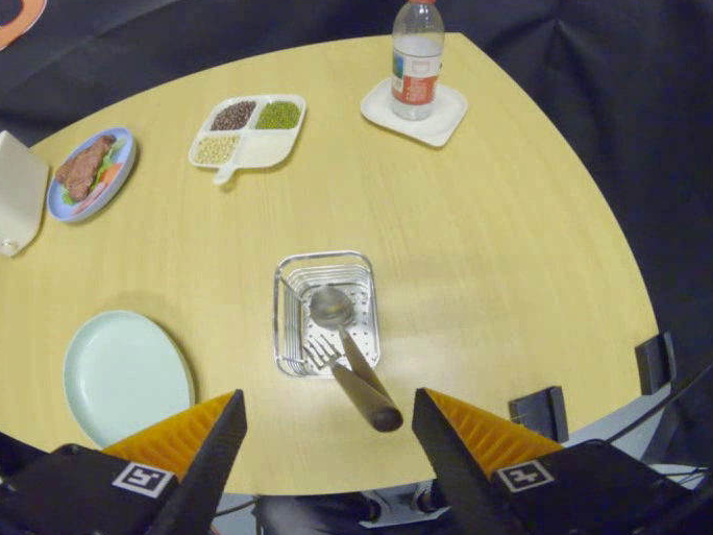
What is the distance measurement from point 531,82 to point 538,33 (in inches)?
8.04

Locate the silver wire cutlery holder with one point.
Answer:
[363, 304]

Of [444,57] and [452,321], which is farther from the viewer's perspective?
[444,57]

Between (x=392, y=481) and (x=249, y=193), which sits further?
(x=249, y=193)

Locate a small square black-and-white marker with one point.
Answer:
(143,479)

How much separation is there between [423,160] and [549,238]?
19.0 centimetres

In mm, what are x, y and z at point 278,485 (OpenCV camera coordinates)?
(-71, 248, 256)

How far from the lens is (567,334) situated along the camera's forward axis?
0.30 m

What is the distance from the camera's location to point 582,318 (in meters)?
0.30

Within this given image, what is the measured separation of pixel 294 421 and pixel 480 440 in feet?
0.80

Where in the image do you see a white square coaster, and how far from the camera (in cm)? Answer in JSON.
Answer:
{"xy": [436, 127], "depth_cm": 40.4}

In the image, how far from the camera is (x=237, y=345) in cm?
32.6

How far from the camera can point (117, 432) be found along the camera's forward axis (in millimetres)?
273

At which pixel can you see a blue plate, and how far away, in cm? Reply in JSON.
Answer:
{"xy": [92, 175], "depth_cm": 41.1}

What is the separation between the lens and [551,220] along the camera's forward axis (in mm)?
351

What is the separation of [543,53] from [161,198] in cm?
105.2

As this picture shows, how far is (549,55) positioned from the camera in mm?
652

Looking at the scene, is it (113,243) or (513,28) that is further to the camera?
(513,28)

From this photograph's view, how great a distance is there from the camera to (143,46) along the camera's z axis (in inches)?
19.05

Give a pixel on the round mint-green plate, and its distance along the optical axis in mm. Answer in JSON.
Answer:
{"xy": [124, 375], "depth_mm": 305}

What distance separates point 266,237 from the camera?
1.223 ft

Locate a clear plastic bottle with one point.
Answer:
(417, 53)

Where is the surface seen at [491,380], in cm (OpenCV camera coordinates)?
(13.2, 12.6, 29.1)
